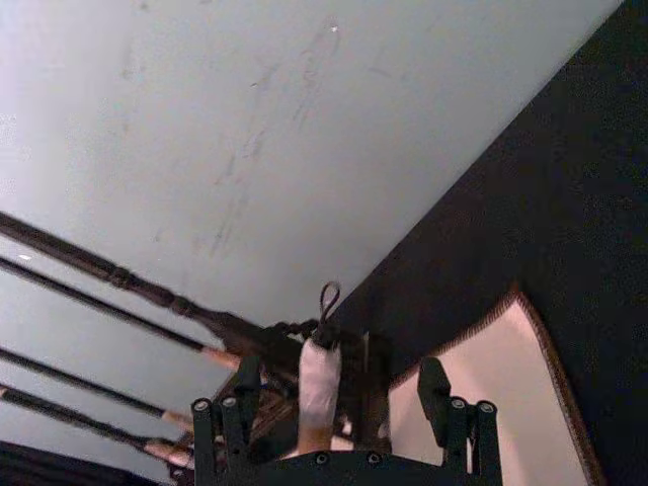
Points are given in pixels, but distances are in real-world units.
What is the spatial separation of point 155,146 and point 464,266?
28.8cm

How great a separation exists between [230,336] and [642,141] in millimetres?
253

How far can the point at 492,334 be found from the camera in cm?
22.3

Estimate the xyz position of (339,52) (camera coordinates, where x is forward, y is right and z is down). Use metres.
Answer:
(0.298, 0.013, -0.144)

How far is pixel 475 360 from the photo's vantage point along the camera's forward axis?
227mm

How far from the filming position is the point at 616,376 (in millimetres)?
159

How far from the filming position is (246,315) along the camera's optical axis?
0.514 meters

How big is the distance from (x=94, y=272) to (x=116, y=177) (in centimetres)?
18.7

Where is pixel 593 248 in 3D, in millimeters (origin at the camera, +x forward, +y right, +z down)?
(194, 134, 3)

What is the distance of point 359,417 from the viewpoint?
26.9cm

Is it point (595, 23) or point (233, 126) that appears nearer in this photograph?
point (595, 23)

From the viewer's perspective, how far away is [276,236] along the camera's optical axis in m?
0.422

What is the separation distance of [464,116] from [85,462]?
1.088 m

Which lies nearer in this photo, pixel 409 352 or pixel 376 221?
pixel 409 352

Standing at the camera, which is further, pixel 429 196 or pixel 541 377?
pixel 429 196

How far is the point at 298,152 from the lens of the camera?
0.355 meters

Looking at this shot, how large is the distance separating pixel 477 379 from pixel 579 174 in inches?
5.06

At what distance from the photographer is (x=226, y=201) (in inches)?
15.73

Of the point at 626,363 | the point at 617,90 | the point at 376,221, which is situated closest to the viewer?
the point at 626,363

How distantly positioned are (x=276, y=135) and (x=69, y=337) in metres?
0.490

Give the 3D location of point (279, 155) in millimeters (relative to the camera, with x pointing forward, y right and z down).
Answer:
(360, -38, -79)

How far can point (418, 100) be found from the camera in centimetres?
31.4

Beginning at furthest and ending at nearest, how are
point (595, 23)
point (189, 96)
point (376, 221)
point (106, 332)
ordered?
point (106, 332) → point (376, 221) → point (189, 96) → point (595, 23)
